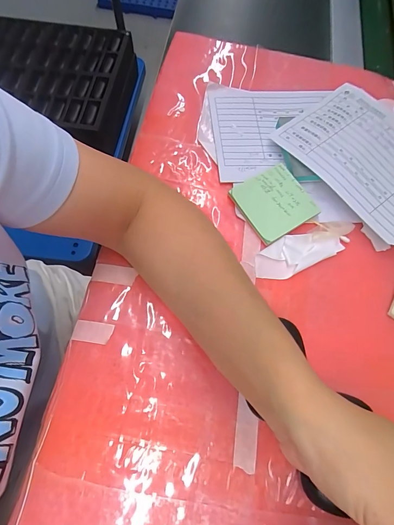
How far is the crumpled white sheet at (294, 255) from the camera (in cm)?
34.8
